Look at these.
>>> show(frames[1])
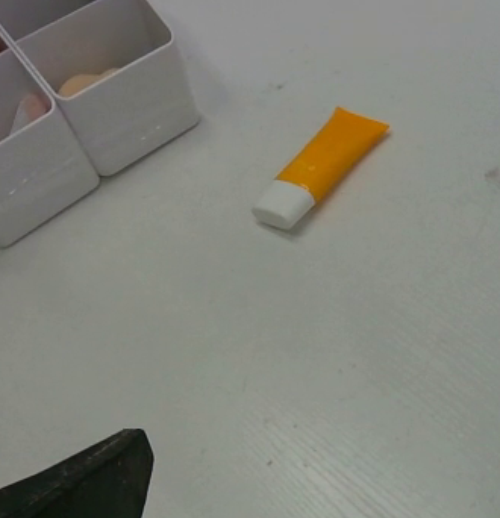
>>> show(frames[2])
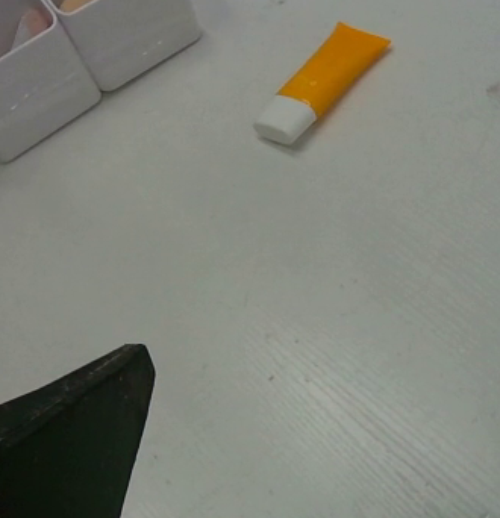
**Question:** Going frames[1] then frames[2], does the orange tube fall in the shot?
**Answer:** no

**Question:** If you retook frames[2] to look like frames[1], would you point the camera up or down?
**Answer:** up

